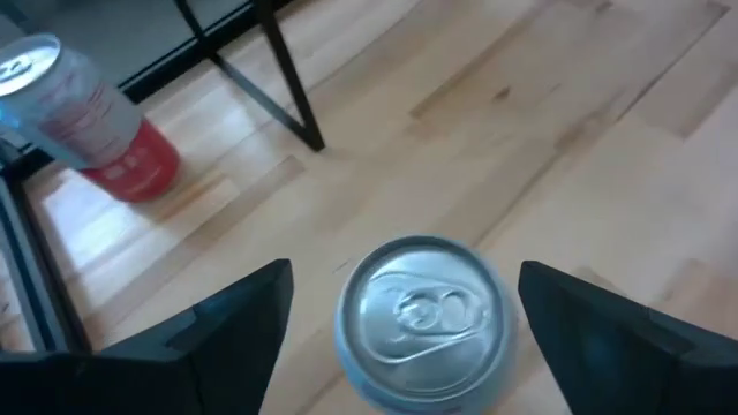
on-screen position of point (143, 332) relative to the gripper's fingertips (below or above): below
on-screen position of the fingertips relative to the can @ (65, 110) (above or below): below
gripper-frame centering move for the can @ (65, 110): left: 20.2 centimeters; up: 3.6 centimeters
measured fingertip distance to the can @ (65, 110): 24.8 centimeters
